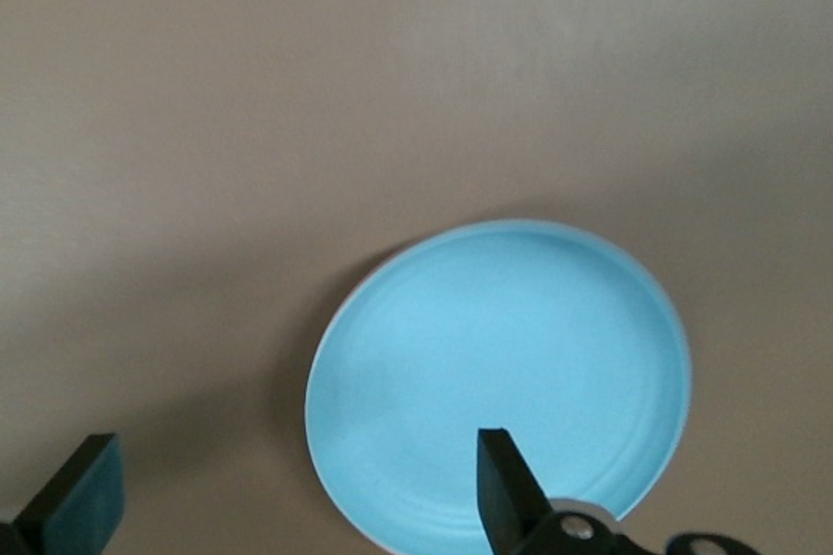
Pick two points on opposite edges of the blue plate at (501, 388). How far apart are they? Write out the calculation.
True size ≈ 20.8 cm
Opposite edges: (311, 455), (681, 323)
Apparent size = √((681 - 311)² + (455 - 323)²) = 393 px
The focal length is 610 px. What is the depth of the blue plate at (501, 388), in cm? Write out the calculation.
Distance = focal length · true size / apparent size = 610 · 20.8 / 393 = 32.3 cm
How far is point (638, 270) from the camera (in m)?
0.317
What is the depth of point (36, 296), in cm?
34.8
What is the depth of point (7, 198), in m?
0.341
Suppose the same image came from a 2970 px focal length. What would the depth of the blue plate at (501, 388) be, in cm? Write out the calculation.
Distance = focal length · true size / apparent size = 2970 · 20.8 / 393 = 157.2 cm
